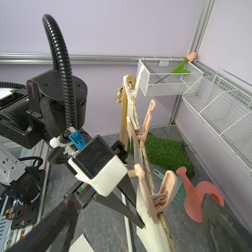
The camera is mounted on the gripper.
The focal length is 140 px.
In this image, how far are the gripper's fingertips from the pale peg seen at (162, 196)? 5.2 cm.
